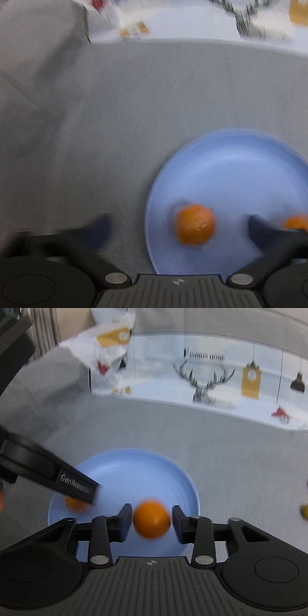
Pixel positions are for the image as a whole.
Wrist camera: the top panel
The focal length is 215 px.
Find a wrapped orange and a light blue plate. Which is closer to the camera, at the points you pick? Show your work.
Wrapped orange: at (195, 224), depth ≈ 17.6 cm
Light blue plate: at (244, 168), depth ≈ 22.2 cm
Comparison: 17.6 < 22.2
Answer: wrapped orange
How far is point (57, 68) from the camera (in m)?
0.223
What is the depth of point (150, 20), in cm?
36.4
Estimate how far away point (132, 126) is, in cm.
25.6
